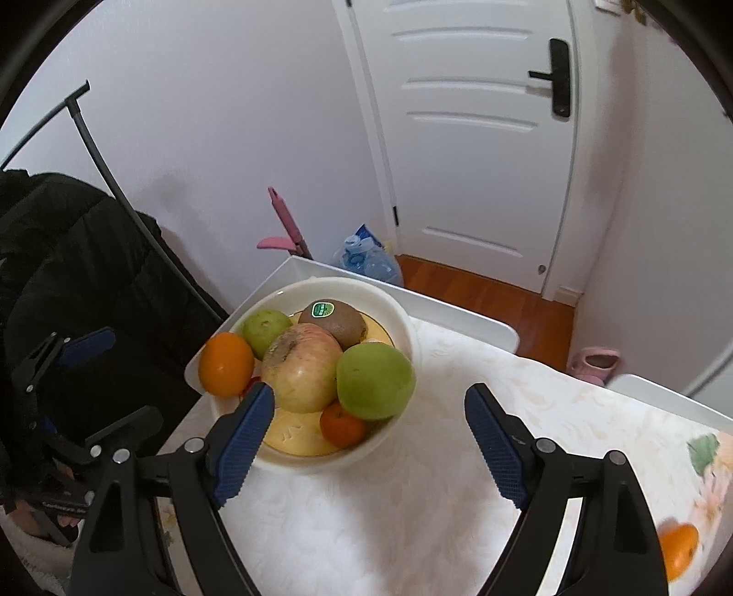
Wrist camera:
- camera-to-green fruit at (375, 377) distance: 17.3 centimeters
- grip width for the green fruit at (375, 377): 5.2 centimeters
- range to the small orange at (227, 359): 20.9 centimeters
